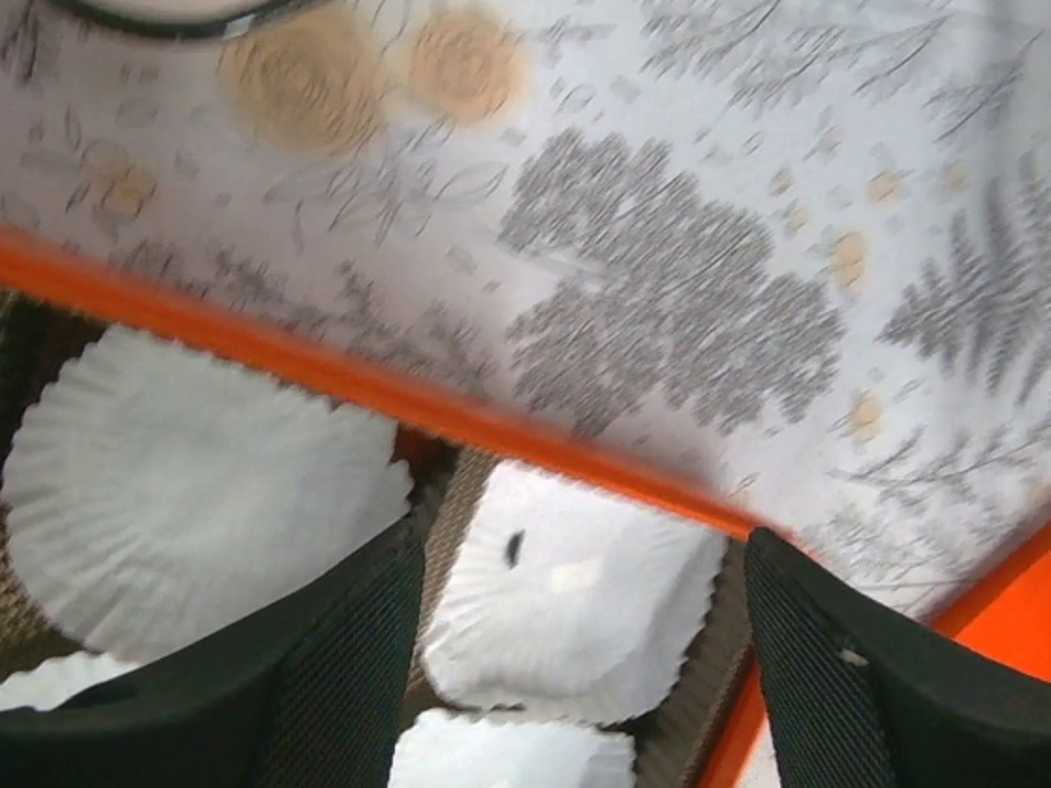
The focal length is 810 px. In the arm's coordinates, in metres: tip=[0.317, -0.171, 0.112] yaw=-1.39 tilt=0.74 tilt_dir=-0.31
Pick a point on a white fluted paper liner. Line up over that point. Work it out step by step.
White fluted paper liner: at (198, 484)
Spot straight below the gripper: (501, 463)
Gap right in the picture: about -0.070 m
Gap up in the picture: about -0.009 m
Picture right, in the arm's axes = (cos(yaw), sin(yaw)) = (cos(-1.39), sin(-1.39)) = (0.180, -0.984)
Picture up, in the arm's axes = (-sin(yaw), cos(yaw)) = (0.984, 0.180)
Move = gap right * picture right + gap up * picture up = -0.070 * (0.180, -0.984) + (-0.009) * (0.984, 0.180) = (-0.021, 0.067) m
Goal = tip + move = (0.317, -0.171) + (-0.021, 0.067) = (0.296, -0.104) m
Length of the move = sqrt((-0.021)^2 + 0.067^2) = 0.070 m
Lined up to begin with (within 0.02 m)? 0.070 >= 0.02, so no
